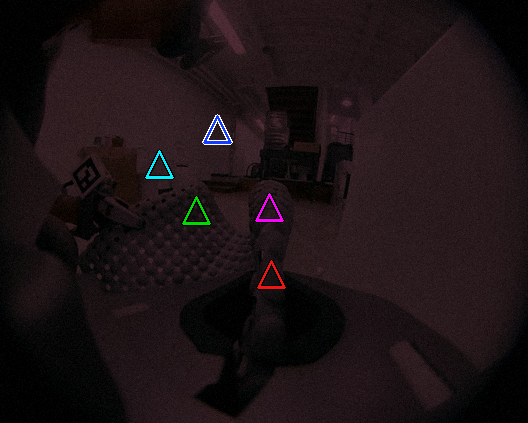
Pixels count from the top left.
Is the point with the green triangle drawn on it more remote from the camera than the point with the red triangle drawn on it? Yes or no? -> yes
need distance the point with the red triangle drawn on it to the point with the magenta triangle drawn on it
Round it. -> Measured in 3D, the distance from the point with the red triangle drawn on it to the point with the magenta triangle drawn on it is 0.06 metres.
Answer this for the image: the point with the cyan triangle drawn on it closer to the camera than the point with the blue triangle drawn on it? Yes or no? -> yes
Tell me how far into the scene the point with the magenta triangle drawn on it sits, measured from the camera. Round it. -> Seen from the camera, the point with the magenta triangle drawn on it lies at a depth of 0.12 metres.
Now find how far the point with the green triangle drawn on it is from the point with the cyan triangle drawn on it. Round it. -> In the real scene, the point with the cyan triangle drawn on it and the point with the green triangle drawn on it are separated by 2.07 metres, point to point.
